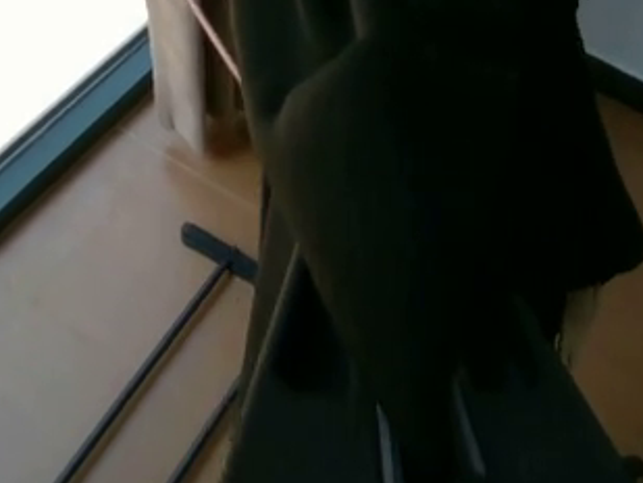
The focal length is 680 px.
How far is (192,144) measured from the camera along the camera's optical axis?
4.663ft

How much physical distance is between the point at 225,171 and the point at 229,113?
0.457 feet

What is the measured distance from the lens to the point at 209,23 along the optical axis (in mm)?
1187

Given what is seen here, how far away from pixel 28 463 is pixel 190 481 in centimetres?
25.3

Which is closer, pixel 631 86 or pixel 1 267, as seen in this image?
pixel 1 267

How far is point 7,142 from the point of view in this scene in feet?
4.386

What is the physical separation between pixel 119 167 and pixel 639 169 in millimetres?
1107

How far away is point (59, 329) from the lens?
1.187m

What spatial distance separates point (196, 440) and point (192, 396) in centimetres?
7.6

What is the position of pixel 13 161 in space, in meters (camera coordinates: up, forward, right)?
(0.155, 1.303, -0.591)

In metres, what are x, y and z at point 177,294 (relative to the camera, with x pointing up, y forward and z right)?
(-0.097, 1.267, -0.267)

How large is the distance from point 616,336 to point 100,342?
3.115 ft

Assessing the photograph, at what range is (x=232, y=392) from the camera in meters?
1.199

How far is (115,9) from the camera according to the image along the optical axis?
1422 millimetres

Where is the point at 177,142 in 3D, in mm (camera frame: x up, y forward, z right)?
(209, 1430, -303)

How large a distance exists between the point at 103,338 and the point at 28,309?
5.49 inches

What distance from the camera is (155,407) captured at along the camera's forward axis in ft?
3.805

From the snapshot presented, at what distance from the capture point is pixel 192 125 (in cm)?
136.7

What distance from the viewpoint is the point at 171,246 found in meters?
1.311

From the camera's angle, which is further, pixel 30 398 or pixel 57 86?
pixel 57 86
